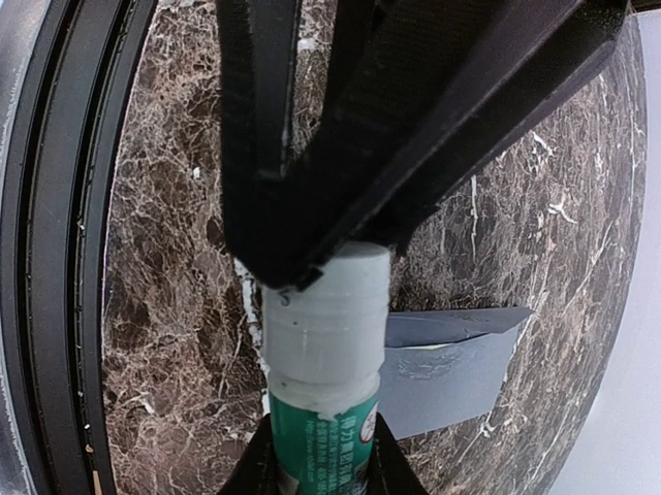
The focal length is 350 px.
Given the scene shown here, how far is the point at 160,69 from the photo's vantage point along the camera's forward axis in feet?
0.48

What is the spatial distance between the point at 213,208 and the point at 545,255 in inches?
11.76

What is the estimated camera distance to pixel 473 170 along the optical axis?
0.06 m

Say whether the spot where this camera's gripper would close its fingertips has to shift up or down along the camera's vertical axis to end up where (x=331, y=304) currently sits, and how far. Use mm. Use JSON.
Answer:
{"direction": "up", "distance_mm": 43}

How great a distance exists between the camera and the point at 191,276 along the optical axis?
6.71 inches

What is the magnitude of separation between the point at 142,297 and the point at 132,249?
0.082ft

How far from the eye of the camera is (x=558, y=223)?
0.30m

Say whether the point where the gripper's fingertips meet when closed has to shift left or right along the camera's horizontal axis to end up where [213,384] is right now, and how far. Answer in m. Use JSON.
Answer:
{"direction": "left", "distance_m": 0.061}

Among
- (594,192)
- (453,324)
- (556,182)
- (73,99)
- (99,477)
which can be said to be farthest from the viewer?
(594,192)

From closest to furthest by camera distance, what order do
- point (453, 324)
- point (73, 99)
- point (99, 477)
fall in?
point (73, 99), point (99, 477), point (453, 324)

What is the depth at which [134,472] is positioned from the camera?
0.17 meters

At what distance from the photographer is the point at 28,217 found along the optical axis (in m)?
0.13

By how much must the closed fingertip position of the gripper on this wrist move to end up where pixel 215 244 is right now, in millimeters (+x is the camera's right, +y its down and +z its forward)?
(-54, -54, 80)

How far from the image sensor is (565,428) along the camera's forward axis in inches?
16.64

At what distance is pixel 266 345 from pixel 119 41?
16.6cm

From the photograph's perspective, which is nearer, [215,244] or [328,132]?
[328,132]

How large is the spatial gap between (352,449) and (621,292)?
0.60m

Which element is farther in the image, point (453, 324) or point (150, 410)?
point (453, 324)

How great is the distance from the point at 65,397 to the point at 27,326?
0.04m

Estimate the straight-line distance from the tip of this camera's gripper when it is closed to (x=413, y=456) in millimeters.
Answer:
231

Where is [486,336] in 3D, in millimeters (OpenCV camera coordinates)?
(138, 73, 266)

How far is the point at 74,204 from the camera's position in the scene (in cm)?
14.1

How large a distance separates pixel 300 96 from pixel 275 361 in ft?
0.51

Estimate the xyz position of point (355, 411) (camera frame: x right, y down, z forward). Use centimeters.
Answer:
(0.6, 3.0, 6.0)

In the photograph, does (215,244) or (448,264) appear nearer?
(215,244)

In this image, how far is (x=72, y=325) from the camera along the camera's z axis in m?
0.15

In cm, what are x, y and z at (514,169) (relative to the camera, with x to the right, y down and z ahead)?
(15.9, -6.4, 25.6)
